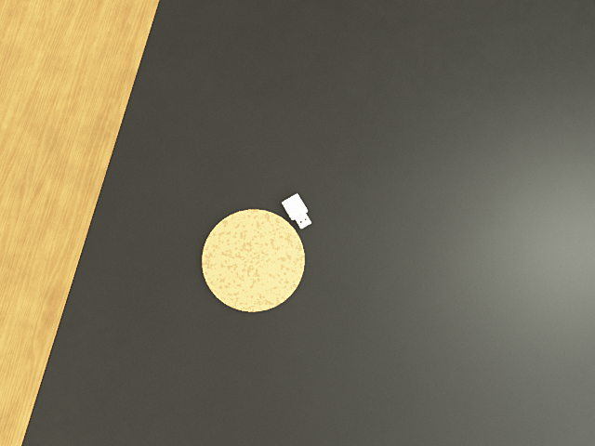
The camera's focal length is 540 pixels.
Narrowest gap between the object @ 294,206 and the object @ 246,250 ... 0.004 m
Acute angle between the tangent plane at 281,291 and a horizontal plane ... 0°
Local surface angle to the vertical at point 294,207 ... 89°
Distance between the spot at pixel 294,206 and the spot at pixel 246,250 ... 0.063 m
